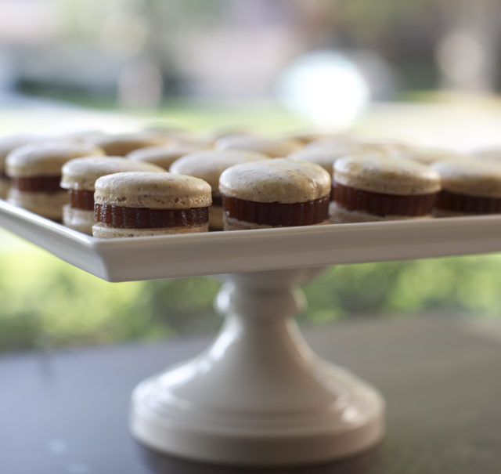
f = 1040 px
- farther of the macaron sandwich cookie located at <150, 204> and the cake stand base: cake stand base
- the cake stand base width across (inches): 4.5
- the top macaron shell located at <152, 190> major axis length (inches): 1.7
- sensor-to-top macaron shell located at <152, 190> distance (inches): 15.4
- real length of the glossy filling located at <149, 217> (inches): 1.7
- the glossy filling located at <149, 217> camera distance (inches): 15.5
